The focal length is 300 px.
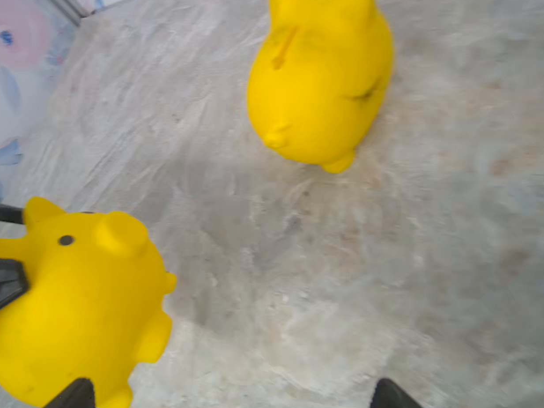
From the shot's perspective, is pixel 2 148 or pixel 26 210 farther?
pixel 2 148

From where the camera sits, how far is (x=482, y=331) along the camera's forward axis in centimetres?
20.3

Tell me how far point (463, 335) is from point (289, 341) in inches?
4.64

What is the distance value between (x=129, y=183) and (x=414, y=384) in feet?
1.186

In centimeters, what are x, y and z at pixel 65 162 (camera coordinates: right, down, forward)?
(-34.4, -6.5, 45.9)

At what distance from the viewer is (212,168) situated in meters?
0.332

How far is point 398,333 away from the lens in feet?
0.712

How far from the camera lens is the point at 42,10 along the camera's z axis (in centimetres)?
60.7

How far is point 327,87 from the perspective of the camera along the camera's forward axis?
0.204 metres

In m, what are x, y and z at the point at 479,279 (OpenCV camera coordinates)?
(0.136, 0.048, 0.214)

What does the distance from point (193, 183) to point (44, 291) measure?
215mm

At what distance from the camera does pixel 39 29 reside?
0.606 metres

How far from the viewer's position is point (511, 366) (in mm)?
192

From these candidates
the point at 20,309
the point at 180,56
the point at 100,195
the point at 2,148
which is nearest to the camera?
the point at 20,309

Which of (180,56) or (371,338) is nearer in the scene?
(371,338)

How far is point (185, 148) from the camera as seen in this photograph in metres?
0.360

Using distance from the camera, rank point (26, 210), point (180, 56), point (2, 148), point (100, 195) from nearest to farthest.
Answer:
point (26, 210) < point (100, 195) < point (180, 56) < point (2, 148)

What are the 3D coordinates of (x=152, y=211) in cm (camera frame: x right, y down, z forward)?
(-14.6, 0.9, 34.3)

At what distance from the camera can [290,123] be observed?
0.704 feet

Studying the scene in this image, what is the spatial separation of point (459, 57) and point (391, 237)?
153 millimetres

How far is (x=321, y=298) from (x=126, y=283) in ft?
0.498

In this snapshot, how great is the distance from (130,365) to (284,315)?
0.418 feet

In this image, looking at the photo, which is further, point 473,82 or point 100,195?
point 100,195
